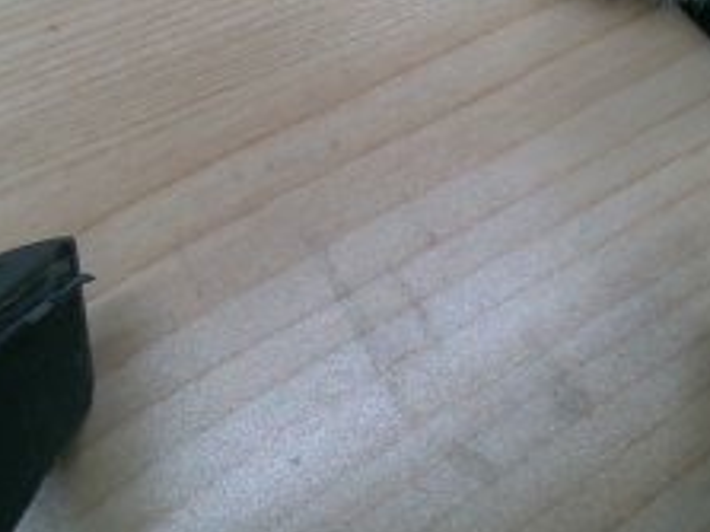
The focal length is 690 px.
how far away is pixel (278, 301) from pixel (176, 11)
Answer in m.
Approximately 0.063 metres

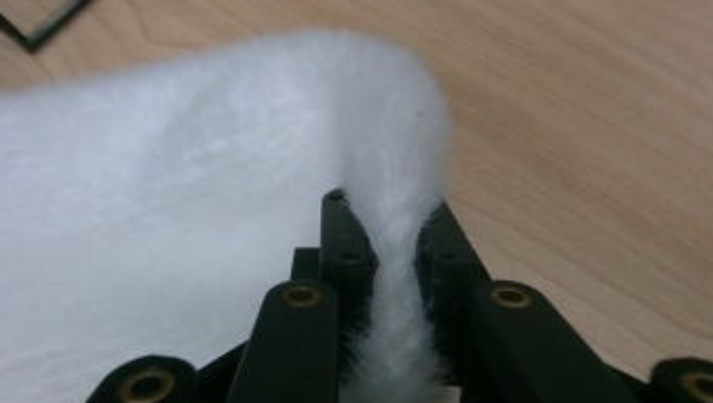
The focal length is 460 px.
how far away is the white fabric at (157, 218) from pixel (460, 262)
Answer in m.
Approximately 0.105 metres

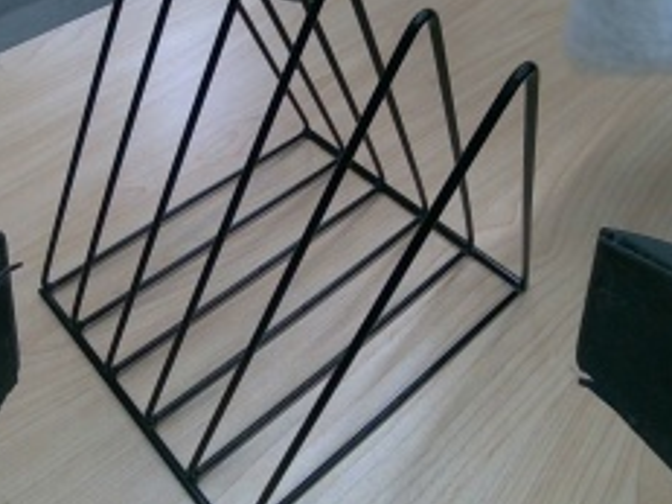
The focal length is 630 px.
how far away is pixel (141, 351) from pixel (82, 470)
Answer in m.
Approximately 0.059 metres

